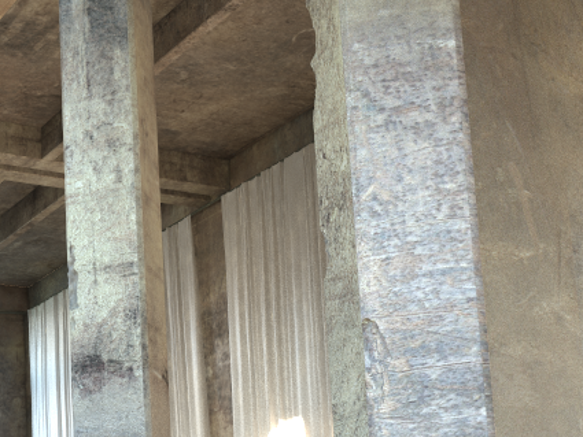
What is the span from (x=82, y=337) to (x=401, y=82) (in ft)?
6.36

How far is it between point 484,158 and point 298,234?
49.4ft

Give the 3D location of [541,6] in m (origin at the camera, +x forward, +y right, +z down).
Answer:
(4.95, 0.95, -0.80)

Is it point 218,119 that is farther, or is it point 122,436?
point 218,119

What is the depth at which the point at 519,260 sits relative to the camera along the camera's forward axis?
4493 millimetres

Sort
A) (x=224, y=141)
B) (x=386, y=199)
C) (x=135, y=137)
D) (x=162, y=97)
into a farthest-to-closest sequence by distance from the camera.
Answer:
(x=224, y=141) > (x=162, y=97) > (x=135, y=137) > (x=386, y=199)

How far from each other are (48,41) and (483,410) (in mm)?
14770

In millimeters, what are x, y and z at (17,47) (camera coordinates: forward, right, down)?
(17171, -3827, -2362)

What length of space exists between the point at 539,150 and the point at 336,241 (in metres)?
0.82

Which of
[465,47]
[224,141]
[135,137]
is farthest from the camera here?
[224,141]

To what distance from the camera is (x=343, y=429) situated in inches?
178

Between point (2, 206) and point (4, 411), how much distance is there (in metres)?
6.78

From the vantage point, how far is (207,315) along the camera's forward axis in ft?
71.7

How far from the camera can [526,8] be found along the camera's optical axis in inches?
193

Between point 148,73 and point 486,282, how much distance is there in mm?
1819

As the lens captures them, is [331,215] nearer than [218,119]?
Yes

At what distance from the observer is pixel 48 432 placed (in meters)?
26.6

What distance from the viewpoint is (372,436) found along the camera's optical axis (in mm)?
3183

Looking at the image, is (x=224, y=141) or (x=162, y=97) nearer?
(x=162, y=97)

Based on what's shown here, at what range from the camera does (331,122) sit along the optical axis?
485 centimetres

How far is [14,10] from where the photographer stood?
1619 centimetres

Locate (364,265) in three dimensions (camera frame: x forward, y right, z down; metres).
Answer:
(3.32, 0.20, 0.13)

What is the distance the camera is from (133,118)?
5.03 metres
